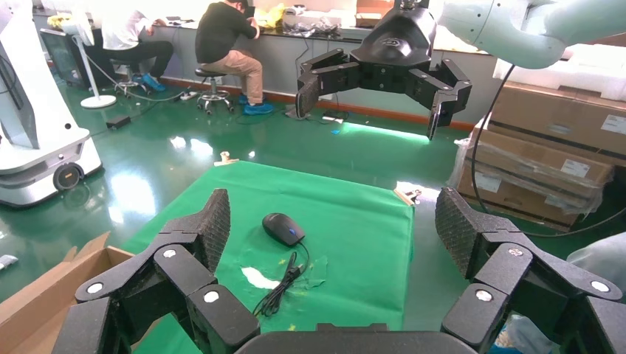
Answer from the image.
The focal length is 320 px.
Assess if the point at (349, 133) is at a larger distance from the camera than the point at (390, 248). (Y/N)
Y.
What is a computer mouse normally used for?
Moving a computer's cursor
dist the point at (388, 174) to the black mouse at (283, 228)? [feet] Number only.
6.1
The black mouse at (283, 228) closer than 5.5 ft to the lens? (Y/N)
Y.
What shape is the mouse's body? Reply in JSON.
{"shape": "oval"}
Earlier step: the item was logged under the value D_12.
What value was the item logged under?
The item was logged under D_12.
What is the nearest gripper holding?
Nothing, it's empty
